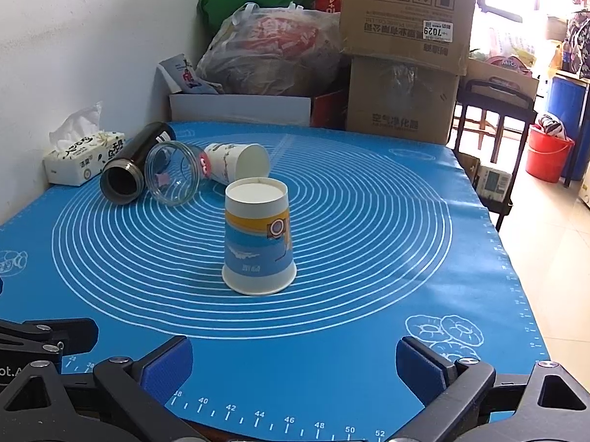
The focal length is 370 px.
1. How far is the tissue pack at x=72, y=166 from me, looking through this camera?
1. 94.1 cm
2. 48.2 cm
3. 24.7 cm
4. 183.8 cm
2
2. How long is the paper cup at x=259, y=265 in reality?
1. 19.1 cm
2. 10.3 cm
2
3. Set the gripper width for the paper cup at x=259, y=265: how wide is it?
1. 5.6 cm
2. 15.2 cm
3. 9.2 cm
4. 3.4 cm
1
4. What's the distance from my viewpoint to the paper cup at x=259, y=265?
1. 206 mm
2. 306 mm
2
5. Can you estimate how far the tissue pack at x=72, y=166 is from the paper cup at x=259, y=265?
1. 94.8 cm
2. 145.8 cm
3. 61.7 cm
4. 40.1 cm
4
